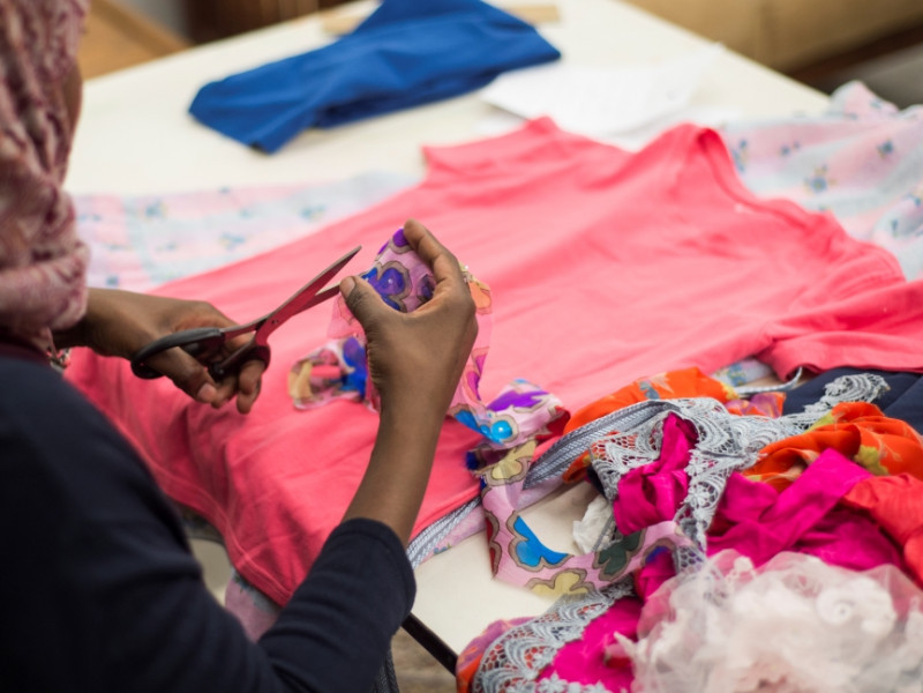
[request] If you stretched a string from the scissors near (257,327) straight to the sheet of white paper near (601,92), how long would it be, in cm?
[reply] Roughly 68.1cm.
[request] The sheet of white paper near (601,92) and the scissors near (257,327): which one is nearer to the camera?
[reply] The scissors is the nearer one.
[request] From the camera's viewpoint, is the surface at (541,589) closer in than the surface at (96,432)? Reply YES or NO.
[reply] NO
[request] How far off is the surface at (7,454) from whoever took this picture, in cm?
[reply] Estimated at 89.0cm.
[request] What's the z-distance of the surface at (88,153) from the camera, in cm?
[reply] That's 175.6cm.
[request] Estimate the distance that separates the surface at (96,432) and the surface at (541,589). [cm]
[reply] Estimated: 37.7cm.
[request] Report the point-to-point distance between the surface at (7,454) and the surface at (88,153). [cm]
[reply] Approximately 92.2cm.
